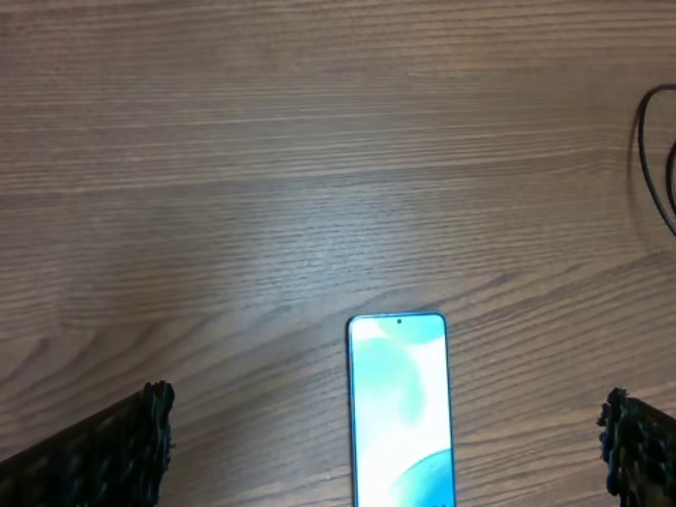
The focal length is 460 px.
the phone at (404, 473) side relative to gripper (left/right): right
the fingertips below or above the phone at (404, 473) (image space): above
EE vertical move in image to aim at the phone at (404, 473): down
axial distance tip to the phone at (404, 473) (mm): 154
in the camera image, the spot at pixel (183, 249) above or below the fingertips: above
